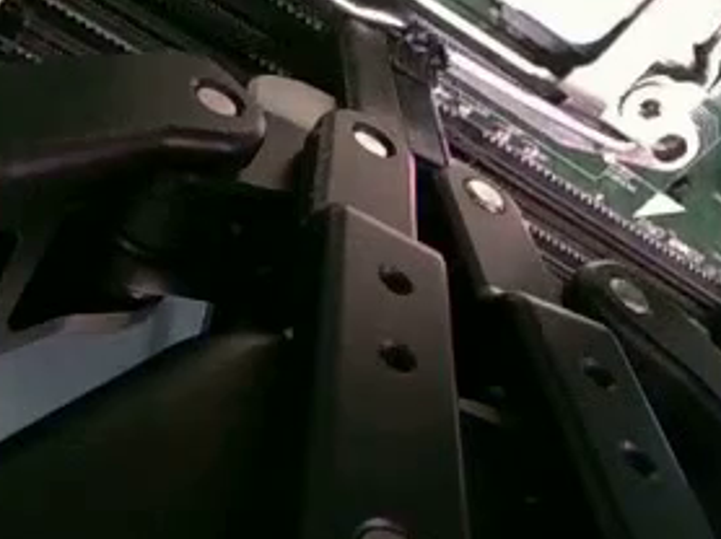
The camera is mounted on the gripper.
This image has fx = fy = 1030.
Q: Tell me how far into the scene the point at (473, 431) sits, measured from the camera. No need to be exact.
A: about 9 cm
Q: Tell me how far into the scene the point at (211, 459) sits, measured from the camera. No need to be exact.
A: about 8 cm
Q: Tell me how far into the scene the point at (618, 278) sits, measured from the camera. No need to be exact.
A: about 13 cm
Q: Tell me how far into the scene the point at (543, 130) sits, measured from the camera. No need to be exact.
A: about 17 cm
Q: Tell me how far into the scene the point at (701, 265) sits, measured from the camera. No need to be exact.
A: about 19 cm
